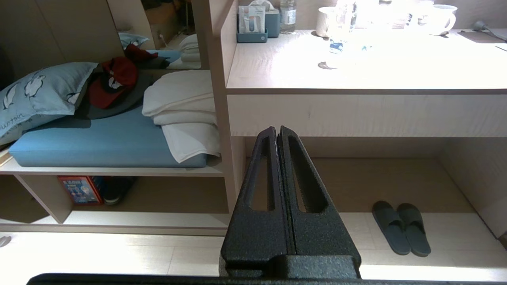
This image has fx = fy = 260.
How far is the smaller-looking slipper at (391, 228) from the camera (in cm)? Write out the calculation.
Actual span ≈ 10.4 cm
Endpoints: (383, 233), (403, 222)
Span in the image = sqrt((403 - 383)^2 + (233 - 222)^2) = 23 px
Depth = focal length * actual span / span in the image = 260 * 10.4 / 23 = 117.6 cm
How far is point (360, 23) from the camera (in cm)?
102.8
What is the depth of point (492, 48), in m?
0.87
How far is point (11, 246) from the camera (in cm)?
117.1
